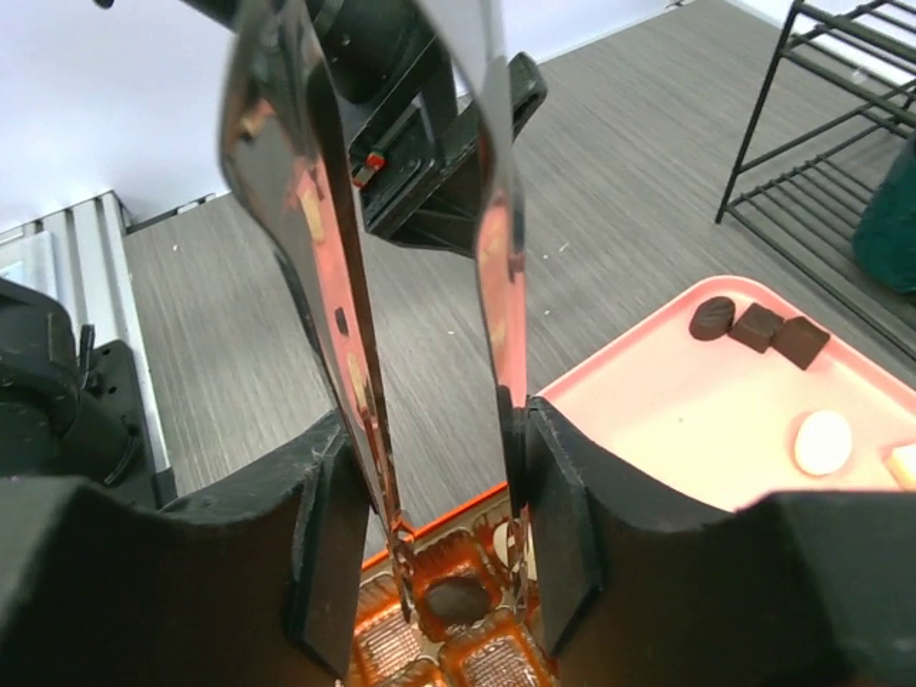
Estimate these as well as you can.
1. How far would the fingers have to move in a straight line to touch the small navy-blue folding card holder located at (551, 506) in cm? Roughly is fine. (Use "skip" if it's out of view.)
skip
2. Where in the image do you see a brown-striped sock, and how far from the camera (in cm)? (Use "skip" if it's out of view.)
skip
